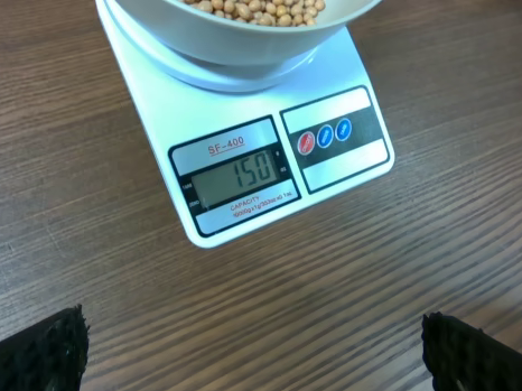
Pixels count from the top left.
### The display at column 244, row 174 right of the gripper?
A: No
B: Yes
A

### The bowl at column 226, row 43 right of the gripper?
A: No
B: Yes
A

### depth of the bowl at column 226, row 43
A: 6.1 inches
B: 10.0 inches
A

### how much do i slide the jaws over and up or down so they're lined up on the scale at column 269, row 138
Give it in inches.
Right by 0.1 inches, up by 0.4 inches

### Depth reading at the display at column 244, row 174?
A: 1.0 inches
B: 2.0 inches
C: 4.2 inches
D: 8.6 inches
D

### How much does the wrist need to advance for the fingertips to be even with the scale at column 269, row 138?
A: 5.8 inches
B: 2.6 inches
A

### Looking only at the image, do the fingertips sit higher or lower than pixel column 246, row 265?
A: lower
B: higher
A

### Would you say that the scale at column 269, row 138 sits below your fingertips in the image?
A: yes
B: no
B

